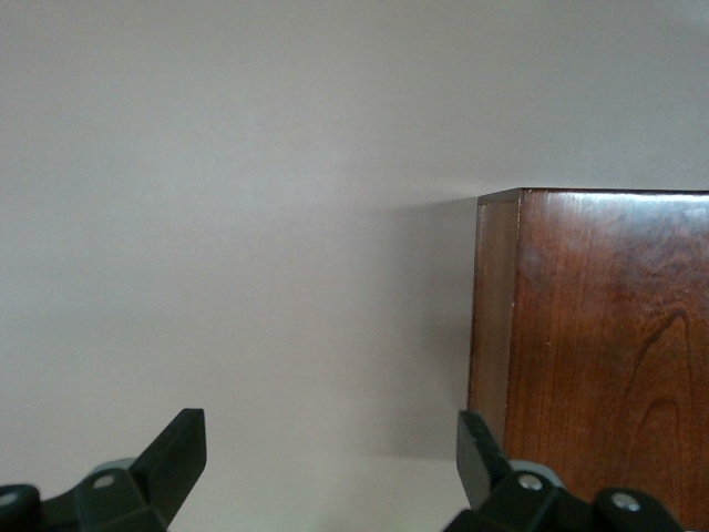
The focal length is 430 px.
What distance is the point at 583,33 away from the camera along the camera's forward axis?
58.0cm

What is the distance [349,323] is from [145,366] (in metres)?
0.345

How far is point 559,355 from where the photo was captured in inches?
16.68

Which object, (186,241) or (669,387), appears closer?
(669,387)

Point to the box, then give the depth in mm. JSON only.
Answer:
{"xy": [603, 333], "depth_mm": 417}

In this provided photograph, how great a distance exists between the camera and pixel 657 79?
579 mm

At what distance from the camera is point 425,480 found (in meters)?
0.677

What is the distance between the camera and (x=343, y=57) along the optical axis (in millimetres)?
613

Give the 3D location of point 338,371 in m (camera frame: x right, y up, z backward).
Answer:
(-0.030, -0.157, -0.669)

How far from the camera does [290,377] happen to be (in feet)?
2.222

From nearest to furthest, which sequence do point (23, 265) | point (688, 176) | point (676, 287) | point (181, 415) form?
1. point (181, 415)
2. point (676, 287)
3. point (688, 176)
4. point (23, 265)

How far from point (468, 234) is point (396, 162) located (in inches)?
5.83

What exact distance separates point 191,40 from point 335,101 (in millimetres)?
234

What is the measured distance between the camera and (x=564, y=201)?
0.406 metres

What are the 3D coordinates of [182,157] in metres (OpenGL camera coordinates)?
(-0.268, 0.172, -0.652)

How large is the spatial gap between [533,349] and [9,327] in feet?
2.649

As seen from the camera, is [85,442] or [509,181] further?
[85,442]

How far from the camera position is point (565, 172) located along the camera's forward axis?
0.603 metres
